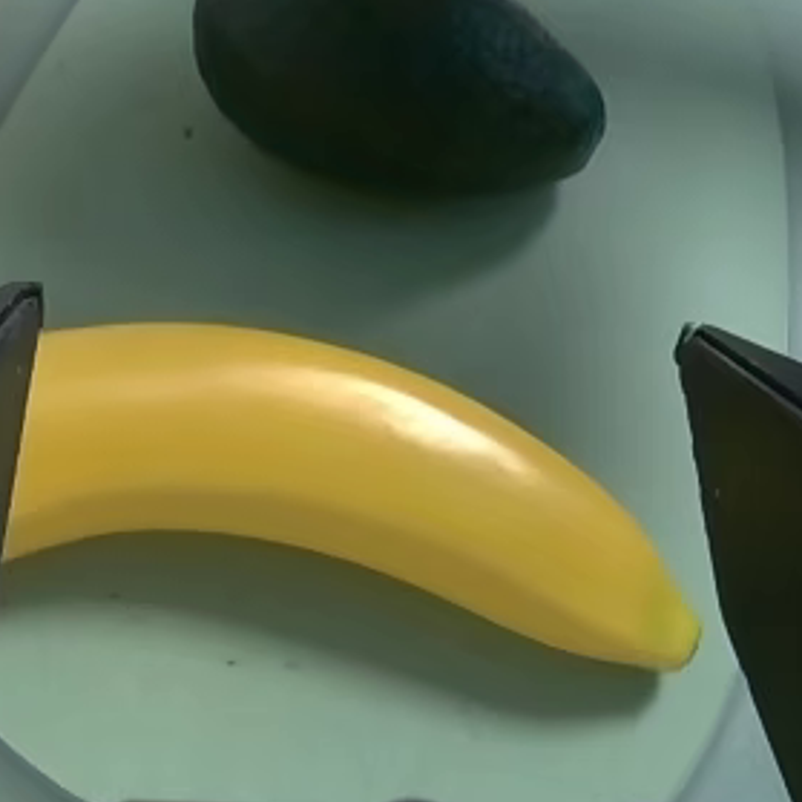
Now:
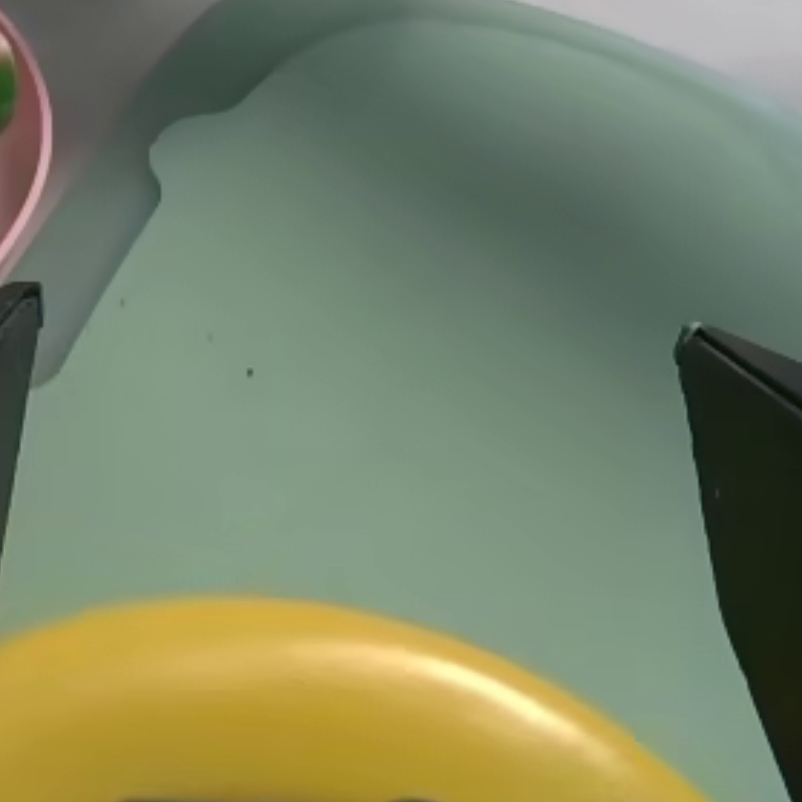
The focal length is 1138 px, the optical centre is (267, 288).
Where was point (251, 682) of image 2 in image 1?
[189, 393]
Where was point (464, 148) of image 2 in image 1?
out of view
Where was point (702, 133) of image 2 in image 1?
out of view
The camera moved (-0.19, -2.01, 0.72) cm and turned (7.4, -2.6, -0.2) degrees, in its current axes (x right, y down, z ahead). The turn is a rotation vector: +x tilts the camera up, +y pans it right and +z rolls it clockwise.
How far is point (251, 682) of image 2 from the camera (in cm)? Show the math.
Same point in image 1: (189, 393)
Lens distortion: small
Corrected for the turn = (189, 393) rotated by (-7.4, 2.6, 0.2) degrees = (239, 543)
Parallax in y = 543 - 682 = -139 px
Pixels from centre = 543 - 288 = 255 px
Depth = (focal length · move down - pixels from centre · move ahead) / parallax = (1138 · (-2.01) - 255 · 0.72) / (-139) = (-2287.38 - 183.6) / (-139) = -2470.98 / (-139) = 17.8 cm
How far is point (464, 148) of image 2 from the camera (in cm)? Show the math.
Same point in image 1: out of view, so can't triangulate
Estimated depth ≈ 32.2 cm
